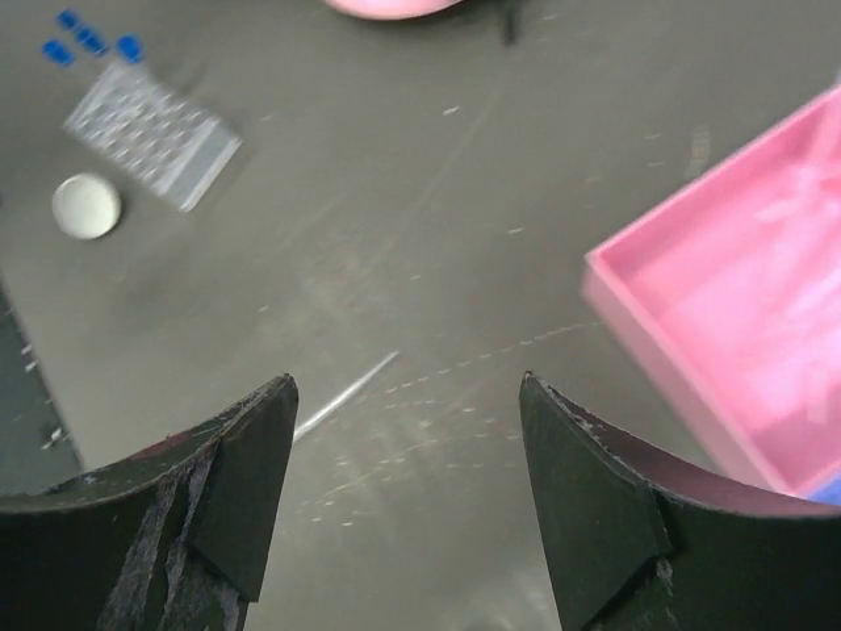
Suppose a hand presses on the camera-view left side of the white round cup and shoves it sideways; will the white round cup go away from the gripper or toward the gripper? toward the gripper
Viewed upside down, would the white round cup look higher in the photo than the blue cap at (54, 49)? yes
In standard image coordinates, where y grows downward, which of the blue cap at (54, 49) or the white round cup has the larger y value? the white round cup
